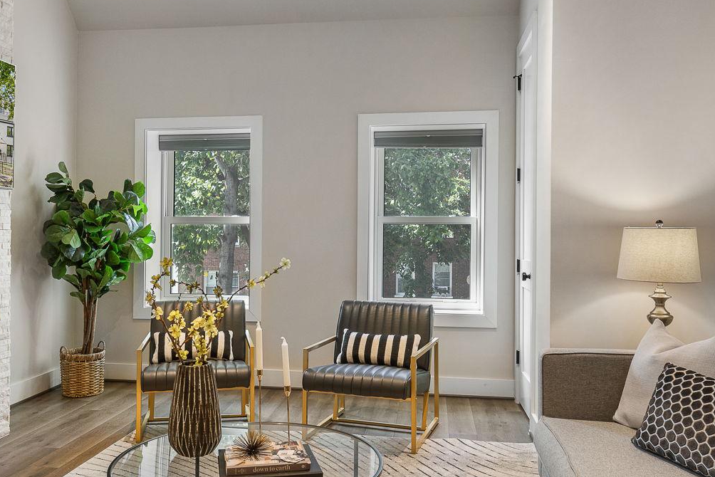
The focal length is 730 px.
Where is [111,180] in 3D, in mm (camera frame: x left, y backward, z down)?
(1946, -5638, -464)

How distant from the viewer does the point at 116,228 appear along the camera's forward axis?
5.54 meters

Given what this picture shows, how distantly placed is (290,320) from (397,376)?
1630mm

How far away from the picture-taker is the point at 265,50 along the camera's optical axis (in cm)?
544

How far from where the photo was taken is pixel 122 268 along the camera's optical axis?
17.1ft

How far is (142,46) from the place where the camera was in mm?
5569

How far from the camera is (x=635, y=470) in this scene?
236 centimetres

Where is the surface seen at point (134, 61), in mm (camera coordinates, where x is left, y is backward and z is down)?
(1754, -5577, -1396)

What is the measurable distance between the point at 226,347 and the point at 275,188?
1531 millimetres

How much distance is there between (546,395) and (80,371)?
340 centimetres

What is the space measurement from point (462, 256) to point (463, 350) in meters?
0.69

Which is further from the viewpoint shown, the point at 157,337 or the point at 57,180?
the point at 57,180

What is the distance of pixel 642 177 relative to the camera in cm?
360

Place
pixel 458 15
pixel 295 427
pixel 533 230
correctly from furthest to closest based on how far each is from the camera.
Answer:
pixel 458 15, pixel 533 230, pixel 295 427

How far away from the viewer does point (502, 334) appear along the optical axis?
17.3 ft

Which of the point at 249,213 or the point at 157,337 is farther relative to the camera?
the point at 249,213

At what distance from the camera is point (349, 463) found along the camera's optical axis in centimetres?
257

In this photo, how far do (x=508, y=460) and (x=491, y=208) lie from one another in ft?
6.61

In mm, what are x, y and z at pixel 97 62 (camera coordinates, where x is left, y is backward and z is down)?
(2069, -5617, -1403)

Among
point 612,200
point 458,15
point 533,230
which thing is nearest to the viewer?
point 612,200

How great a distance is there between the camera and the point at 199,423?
2.48 metres

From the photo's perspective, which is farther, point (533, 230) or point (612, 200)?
point (533, 230)

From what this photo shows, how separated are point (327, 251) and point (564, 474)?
320cm
